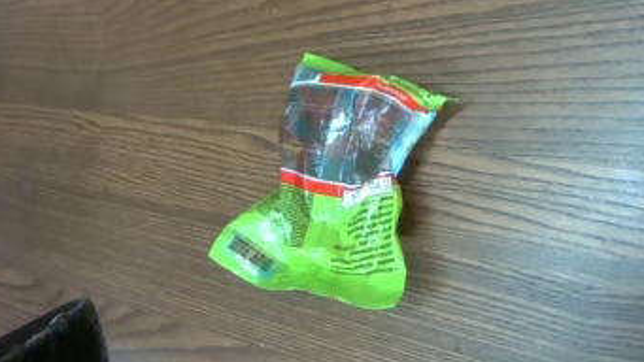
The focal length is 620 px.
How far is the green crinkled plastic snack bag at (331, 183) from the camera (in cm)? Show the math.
Actual size ≈ 14.8 cm
Endpoints: (302, 289), (361, 74)
Size in the image = √((361 − 302)² + (289 − 74)²) = 223 px
Depth = focal length × actual size ÷ size in the image = 620 × 14.8 ÷ 223 = 41.1 cm
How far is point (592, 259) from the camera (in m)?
0.371
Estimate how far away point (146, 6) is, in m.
0.572
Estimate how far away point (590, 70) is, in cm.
39.0
